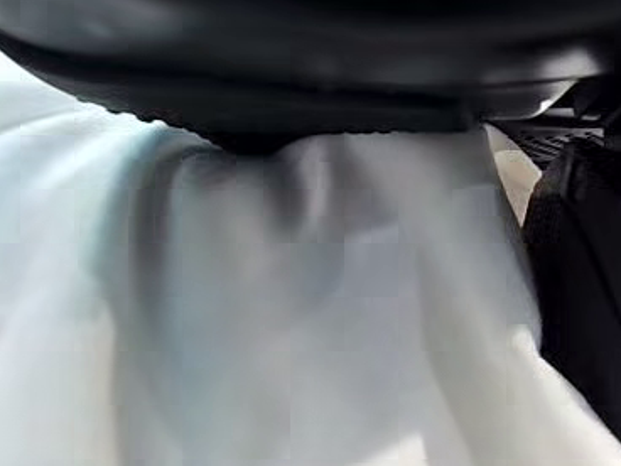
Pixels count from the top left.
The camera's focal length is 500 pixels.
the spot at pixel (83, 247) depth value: 10 centimeters.
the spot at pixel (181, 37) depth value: 5 centimeters.
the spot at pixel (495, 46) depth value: 5 centimeters.
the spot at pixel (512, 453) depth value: 6 centimeters.
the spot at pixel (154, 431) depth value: 8 centimeters.
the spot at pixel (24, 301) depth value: 9 centimeters.
